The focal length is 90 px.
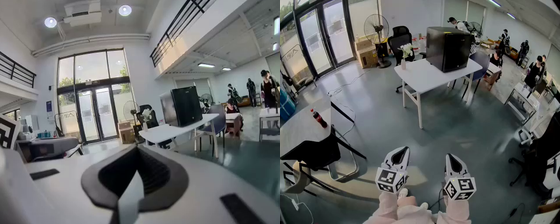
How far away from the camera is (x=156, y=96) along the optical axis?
161.98 inches

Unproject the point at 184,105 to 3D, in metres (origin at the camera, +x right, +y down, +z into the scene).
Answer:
(0.572, -0.073, 1.050)

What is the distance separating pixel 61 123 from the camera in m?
3.123

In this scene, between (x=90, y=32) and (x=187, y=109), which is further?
(x=90, y=32)

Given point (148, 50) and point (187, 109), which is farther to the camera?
point (148, 50)

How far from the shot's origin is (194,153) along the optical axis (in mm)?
1563

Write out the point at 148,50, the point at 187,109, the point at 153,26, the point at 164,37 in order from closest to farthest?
1. the point at 187,109
2. the point at 164,37
3. the point at 153,26
4. the point at 148,50

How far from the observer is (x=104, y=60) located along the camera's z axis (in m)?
3.721

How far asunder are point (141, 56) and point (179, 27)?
7.790 ft

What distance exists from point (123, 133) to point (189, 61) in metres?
3.985

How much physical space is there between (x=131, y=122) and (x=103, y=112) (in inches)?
51.11

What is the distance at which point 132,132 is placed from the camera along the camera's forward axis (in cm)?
317.7

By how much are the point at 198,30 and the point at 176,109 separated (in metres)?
2.132

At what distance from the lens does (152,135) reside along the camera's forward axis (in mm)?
1042

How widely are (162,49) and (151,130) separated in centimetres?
347.0

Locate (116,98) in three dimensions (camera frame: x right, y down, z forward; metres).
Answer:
(-1.083, -0.570, 3.862)

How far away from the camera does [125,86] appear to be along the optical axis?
13.062 ft

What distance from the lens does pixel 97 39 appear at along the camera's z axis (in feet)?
10.119

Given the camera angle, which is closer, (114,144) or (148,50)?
(114,144)

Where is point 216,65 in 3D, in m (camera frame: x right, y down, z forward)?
(4.312, -2.456, 3.594)

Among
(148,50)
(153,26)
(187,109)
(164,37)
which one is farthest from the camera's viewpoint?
(148,50)

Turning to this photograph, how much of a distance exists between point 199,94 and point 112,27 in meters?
6.309

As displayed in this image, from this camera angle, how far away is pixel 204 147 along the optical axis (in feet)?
5.402
